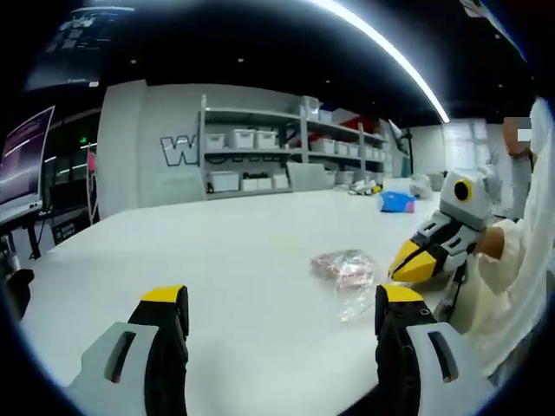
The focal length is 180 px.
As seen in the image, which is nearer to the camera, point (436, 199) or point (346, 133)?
point (436, 199)

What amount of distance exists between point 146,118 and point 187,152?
0.943 meters

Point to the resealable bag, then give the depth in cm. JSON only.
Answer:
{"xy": [345, 269], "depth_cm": 19.1}

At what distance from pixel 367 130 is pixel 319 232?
526.1cm

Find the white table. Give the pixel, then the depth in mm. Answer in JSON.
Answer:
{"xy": [217, 251], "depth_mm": 302}

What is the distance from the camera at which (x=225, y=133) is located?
2.614 m

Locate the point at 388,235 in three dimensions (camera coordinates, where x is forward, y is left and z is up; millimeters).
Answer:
(341, -227, -56)

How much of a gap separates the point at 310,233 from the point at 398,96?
4669 mm

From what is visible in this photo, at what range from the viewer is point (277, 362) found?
94mm

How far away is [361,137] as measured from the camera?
352.3 centimetres

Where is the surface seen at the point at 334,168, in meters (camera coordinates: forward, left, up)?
(3.780, -1.140, 0.860)

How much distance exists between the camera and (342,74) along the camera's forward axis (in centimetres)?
256.9

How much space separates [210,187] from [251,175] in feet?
2.404

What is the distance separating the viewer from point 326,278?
0.685ft

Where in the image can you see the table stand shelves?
(277, 156)

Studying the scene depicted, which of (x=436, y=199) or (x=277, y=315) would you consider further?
(x=436, y=199)

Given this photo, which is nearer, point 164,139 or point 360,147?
point 164,139

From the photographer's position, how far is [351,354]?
0.093 metres

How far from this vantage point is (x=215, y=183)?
2.378 meters

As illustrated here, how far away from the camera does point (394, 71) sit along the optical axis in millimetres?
2202
